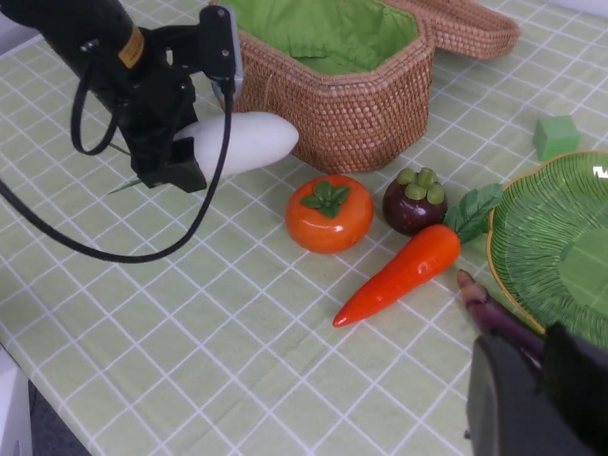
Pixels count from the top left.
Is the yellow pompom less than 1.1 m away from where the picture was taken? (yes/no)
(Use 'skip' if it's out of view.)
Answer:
skip
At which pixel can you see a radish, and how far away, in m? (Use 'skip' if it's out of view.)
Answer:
(249,143), 0.513 m
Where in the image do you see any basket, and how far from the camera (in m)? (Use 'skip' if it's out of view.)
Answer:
(354,127), 0.595 m
